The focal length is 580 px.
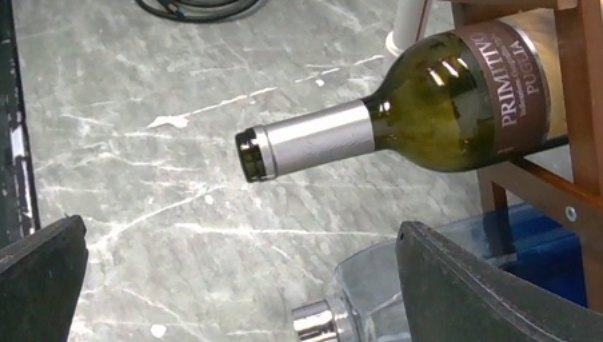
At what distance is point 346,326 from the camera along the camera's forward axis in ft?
1.074

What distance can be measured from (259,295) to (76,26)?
0.321 metres

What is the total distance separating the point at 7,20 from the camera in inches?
21.44

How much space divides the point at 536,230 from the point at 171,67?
331mm

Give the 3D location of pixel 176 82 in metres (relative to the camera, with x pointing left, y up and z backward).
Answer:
(0.112, 0.079, -0.508)

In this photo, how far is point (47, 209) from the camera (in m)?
0.450

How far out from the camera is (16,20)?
1.796 feet

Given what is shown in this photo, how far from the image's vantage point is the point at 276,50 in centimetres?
52.4

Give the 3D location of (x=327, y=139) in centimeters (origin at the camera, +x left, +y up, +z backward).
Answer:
(-1.2, 1.6, -29.4)

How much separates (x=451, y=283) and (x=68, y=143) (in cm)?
43.7

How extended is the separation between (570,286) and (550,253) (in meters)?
0.021

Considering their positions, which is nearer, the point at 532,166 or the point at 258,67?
the point at 532,166

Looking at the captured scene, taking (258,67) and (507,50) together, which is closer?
(507,50)

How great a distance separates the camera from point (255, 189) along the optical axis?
457 mm

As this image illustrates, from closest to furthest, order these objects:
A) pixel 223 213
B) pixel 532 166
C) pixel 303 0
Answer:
pixel 532 166 < pixel 223 213 < pixel 303 0

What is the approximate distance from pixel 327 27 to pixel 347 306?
0.294m

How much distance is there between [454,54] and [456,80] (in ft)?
0.048

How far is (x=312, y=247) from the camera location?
434 millimetres

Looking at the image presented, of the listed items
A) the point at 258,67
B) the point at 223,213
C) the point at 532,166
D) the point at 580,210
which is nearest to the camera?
the point at 580,210

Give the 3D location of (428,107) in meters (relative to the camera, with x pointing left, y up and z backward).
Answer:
(-0.062, 0.031, -0.289)

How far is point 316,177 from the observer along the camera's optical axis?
462mm

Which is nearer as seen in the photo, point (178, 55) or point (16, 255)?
point (16, 255)

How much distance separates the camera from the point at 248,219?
1.458 feet
